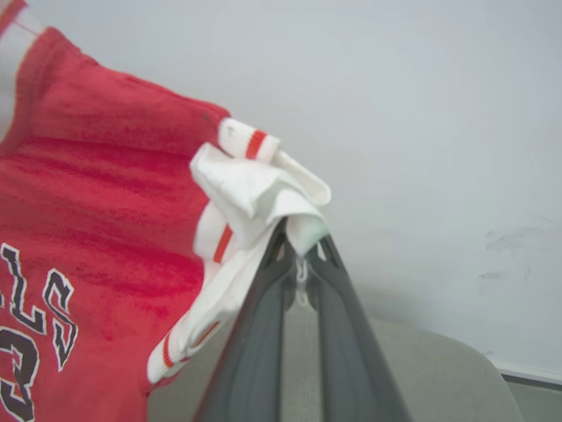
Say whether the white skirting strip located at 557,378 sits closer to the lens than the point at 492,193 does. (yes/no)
no

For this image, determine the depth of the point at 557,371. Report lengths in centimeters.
The point at 557,371 sits about 62.7 centimeters away.

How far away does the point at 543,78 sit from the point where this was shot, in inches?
I'd say 12.3 inches.

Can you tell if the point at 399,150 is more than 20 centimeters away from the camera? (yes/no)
yes

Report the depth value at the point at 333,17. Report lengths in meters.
0.325 meters or so.

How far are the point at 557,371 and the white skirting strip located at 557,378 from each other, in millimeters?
About 25 millimeters apart.

